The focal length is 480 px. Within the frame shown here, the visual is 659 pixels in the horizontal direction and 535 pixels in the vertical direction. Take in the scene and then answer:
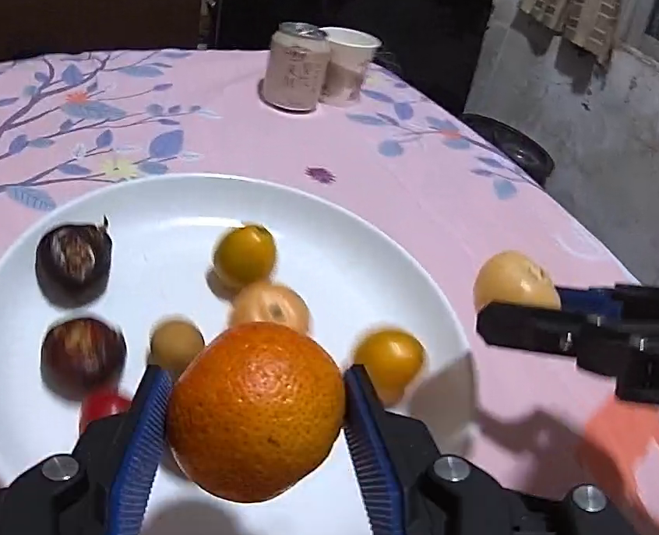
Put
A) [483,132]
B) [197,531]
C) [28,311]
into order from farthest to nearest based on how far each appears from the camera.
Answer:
[483,132] → [28,311] → [197,531]

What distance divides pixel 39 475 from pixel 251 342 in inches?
2.20

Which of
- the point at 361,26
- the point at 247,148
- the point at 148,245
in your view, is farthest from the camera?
the point at 361,26

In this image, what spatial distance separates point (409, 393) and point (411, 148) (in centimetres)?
33.0

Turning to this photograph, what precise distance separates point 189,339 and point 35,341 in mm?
82

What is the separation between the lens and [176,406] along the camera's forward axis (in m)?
0.101

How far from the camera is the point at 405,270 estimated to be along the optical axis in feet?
0.985

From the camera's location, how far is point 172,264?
11.01 inches

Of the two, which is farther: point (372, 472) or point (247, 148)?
point (247, 148)

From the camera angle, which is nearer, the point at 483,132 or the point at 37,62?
the point at 37,62

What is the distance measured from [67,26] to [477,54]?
1.429 m

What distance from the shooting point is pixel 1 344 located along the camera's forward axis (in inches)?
7.34

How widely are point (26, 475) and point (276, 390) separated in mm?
54

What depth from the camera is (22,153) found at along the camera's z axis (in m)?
0.333

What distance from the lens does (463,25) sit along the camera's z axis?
1534 millimetres

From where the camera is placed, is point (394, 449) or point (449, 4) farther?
point (449, 4)

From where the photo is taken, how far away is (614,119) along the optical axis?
1319 mm

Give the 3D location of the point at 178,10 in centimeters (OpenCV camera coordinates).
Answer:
(-38.9, -70.6, 112.7)

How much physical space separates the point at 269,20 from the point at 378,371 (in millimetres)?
1231

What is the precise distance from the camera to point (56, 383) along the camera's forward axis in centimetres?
19.0

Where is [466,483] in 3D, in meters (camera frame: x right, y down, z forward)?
(0.024, 0.036, 0.073)

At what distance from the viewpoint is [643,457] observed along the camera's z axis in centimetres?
27.5

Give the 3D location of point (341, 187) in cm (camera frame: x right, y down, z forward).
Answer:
(1.1, -7.0, 41.7)
